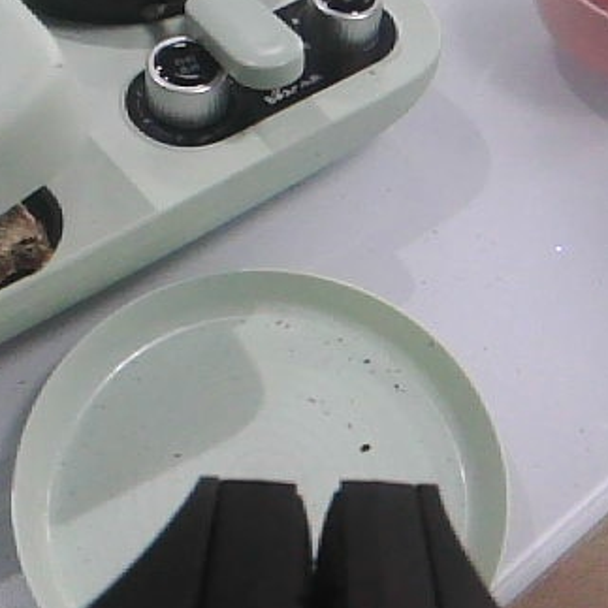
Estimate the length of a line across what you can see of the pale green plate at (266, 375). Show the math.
Physical size ~ 18.2 cm
Edges: (16, 463), (486, 412)
Size in the image = sqrt((486 - 16)**2 + (463 - 412)**2) = 473 px
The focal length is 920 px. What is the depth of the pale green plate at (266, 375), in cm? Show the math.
Distance = focal length * physical size / size in the image = 920 * 18.2 / 473 = 35.4 cm
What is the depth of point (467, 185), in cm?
46.2
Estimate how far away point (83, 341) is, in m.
0.366
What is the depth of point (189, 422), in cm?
37.1
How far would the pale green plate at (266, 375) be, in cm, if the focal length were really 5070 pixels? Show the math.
Distance = focal length * physical size / size in the image = 5070 * 18.2 / 473 = 195.1 cm
